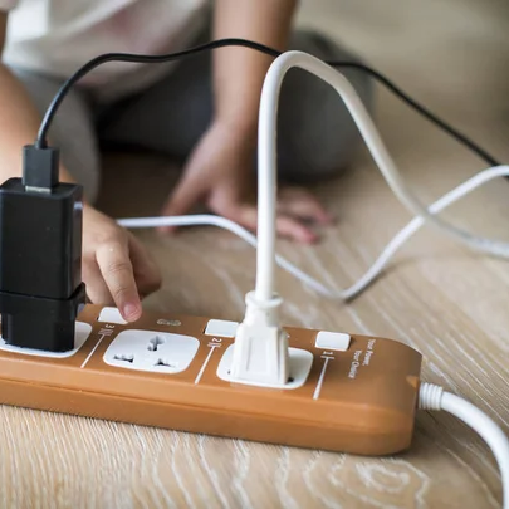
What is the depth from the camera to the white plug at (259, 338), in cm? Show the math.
Edges: (274, 295), (260, 385)
True size across the line of sight ≈ 4.7 cm
Size in pixels = √((274 - 260)² + (385 - 295)²) = 91 px
Focal length ≈ 840 px
Depth = focal length × true size / size in pixels = 840 × 4.7 / 91 = 43.4 cm
